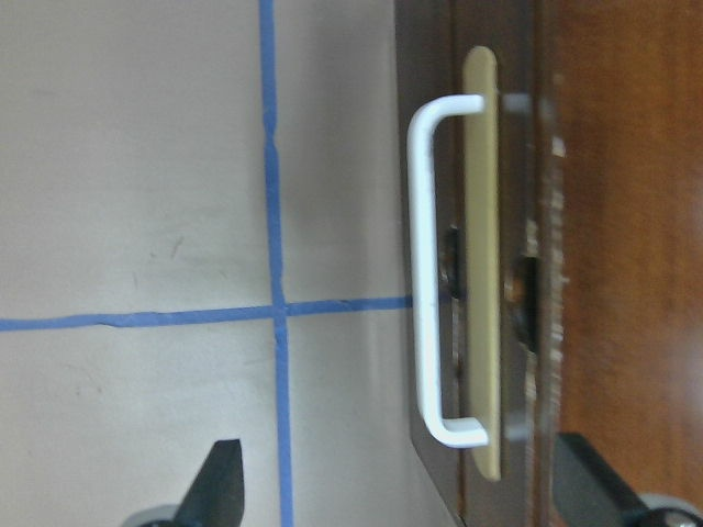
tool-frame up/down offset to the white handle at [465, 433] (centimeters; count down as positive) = +4
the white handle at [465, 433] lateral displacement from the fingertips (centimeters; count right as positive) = +4
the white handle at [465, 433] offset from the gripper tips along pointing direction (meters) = 0.09
